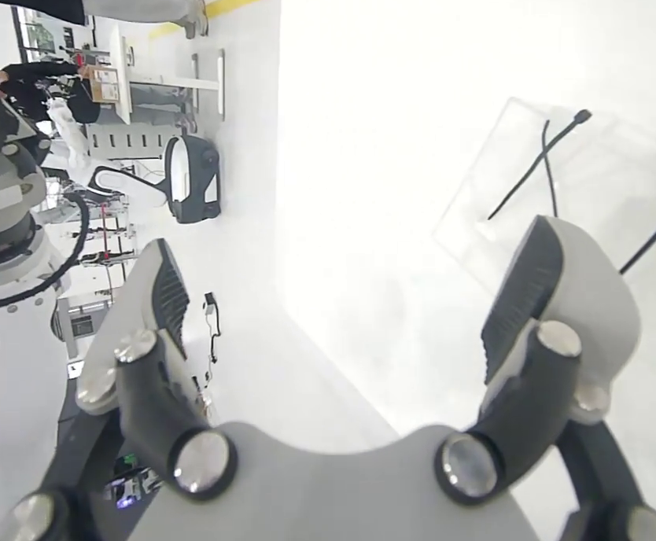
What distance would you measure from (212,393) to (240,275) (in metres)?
2.106

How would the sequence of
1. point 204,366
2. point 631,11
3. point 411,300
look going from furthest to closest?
1. point 204,366
2. point 411,300
3. point 631,11

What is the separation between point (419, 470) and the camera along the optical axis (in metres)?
0.063

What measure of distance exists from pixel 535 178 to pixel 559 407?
167mm

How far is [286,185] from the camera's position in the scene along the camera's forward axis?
0.451 metres

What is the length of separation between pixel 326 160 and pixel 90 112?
9.058 ft

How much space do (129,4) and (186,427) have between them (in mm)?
2892

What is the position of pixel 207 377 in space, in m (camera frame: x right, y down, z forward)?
(-1.402, 1.192, 4.397)

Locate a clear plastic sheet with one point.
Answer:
(498, 157)

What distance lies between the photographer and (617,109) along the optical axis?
153 mm

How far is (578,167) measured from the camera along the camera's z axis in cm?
17.3

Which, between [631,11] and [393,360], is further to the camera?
[393,360]

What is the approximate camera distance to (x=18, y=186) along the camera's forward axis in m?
0.253

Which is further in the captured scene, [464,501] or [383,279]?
[383,279]

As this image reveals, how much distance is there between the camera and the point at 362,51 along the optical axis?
285 millimetres

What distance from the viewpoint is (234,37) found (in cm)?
207.4

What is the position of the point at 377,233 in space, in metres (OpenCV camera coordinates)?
(0.046, -0.037, 0.320)

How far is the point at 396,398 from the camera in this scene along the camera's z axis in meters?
0.339
